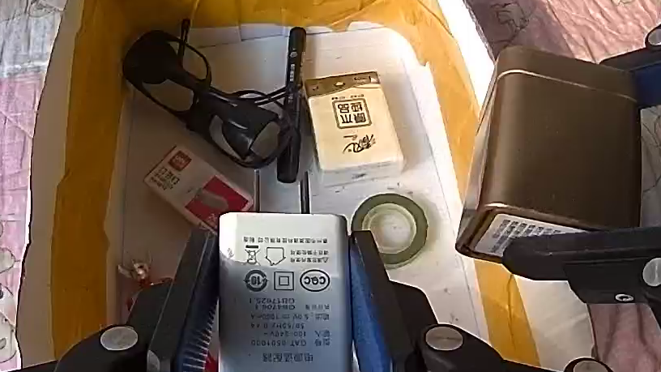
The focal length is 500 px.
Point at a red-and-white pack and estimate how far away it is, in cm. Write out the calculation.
Location: (194, 186)
Opposite edges: (179, 212), (215, 169)
Apparent size = sqrt((215 - 179)^2 + (212 - 169)^2) = 56 px
Actual size ≈ 3.7 cm
Depth = focal length * actual size / apparent size = 500 * 3.7 / 56 = 33.0 cm
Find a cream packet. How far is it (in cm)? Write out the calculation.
Location: (352, 124)
Opposite edges: (312, 134), (392, 121)
Apparent size = sqrt((392 - 312)^2 + (134 - 121)^2) = 81 px
Actual size ≈ 5.5 cm
Depth = focal length * actual size / apparent size = 500 * 5.5 / 81 = 34.0 cm
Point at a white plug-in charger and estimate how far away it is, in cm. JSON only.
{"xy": [282, 304], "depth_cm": 10.5}
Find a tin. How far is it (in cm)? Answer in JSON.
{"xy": [556, 156], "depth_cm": 11.5}
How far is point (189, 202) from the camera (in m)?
0.313
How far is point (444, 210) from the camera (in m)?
0.313
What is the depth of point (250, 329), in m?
0.102
